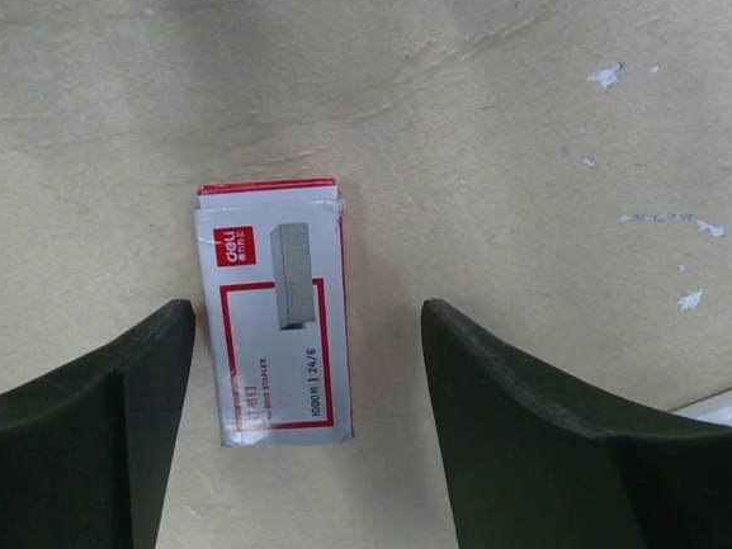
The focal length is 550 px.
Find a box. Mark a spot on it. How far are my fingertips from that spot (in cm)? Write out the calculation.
Where the fingertips would meet: at (306, 310), depth ≈ 15.0 cm
Box: at (269, 226), depth ≈ 14.1 cm
Ahead = object depth − fingertip depth = 14.1 − 15.0 = -0.9 cm
Right of the fingertips ≈ -0.9 cm
Down from the fingertips ≈ -2.2 cm
Straight-line distance = √(ahead² + right² + down²) = √((-0.9)² + (-0.9)² + (-2.2)²) = 2.5 cm
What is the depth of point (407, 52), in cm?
14.3
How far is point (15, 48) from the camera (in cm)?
14.2
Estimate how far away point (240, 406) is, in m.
0.15
